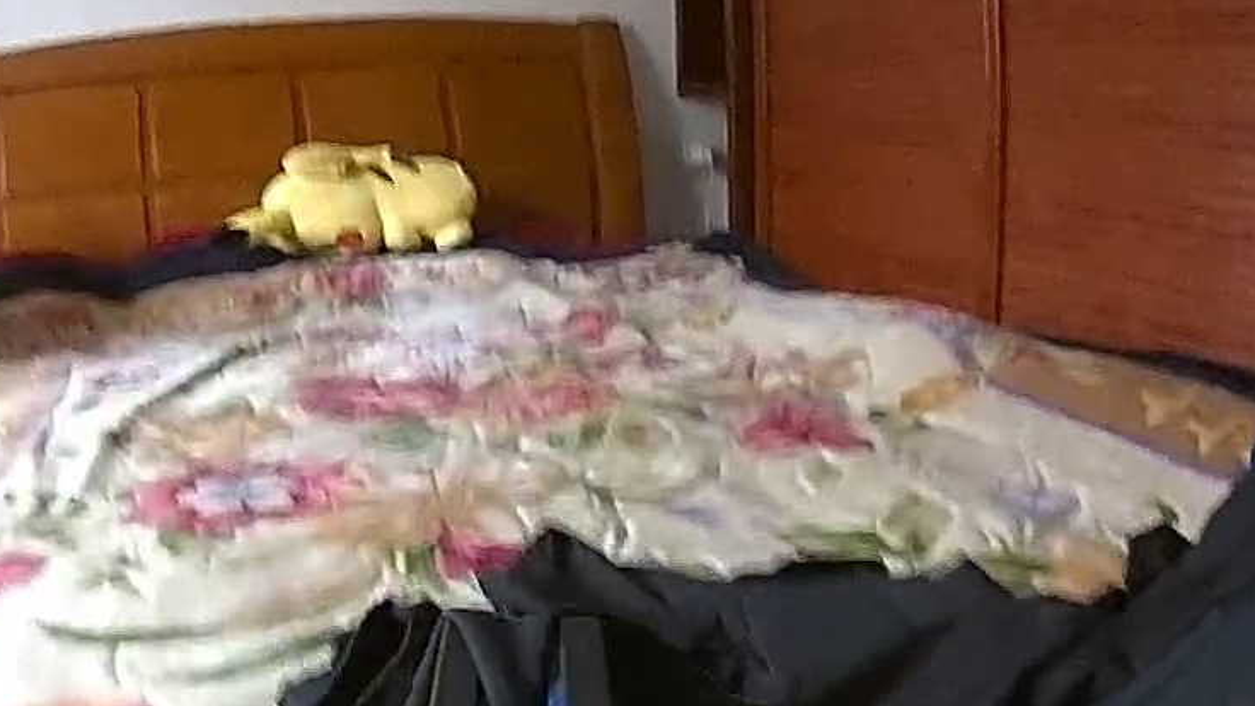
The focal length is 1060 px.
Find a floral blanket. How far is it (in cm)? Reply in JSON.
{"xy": [145, 514], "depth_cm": 83.8}
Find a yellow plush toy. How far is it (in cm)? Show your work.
Pixel: (336, 198)
Edge pixels: (263, 197), (474, 197)
Apparent span = 474 - 263 = 211 px
Physical span ≈ 38.7 cm
Distance = focal length * physical span / apparent span = 1060 * 38.7 / 211 = 194.4 cm
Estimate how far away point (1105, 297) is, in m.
1.209
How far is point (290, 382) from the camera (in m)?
1.275
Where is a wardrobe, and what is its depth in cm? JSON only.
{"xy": [1141, 5], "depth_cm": 106.3}
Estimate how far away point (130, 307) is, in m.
1.632
